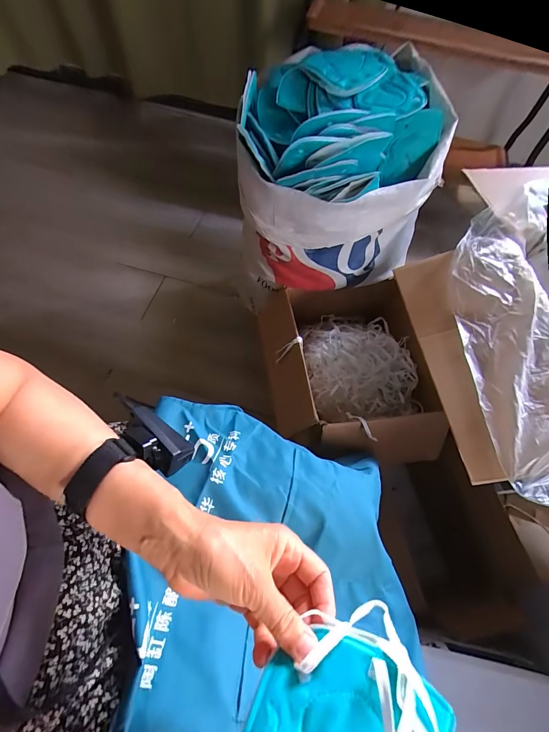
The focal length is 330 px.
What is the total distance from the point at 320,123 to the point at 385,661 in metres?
0.642

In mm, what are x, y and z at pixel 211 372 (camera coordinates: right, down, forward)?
(-191, 21, 1013)

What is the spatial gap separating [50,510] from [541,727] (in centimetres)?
66.4

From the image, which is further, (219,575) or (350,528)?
(350,528)

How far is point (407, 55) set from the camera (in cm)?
69.0

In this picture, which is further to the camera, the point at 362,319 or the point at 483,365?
the point at 362,319

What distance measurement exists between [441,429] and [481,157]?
1373 mm

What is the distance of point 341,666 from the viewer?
0.220 m

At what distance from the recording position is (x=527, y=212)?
1.932 ft

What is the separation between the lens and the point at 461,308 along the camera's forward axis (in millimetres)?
559

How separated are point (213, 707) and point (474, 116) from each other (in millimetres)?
1846

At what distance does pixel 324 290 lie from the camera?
761 millimetres

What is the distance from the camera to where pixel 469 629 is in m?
0.576

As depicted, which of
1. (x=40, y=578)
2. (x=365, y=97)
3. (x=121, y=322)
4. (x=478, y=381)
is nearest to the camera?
(x=40, y=578)

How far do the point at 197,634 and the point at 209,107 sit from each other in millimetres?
1810

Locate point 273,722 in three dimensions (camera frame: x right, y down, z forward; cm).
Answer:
(0.0, 21.8, 20.4)

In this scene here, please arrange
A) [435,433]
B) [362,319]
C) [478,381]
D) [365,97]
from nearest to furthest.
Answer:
[478,381] < [365,97] < [435,433] < [362,319]

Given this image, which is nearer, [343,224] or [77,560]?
[77,560]

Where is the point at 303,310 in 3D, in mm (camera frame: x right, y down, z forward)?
(71, -138, 834)

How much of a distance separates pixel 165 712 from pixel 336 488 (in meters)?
0.271

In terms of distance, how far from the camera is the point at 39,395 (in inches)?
11.20

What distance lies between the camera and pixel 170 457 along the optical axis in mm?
303

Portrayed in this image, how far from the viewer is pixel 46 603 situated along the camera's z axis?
281 millimetres
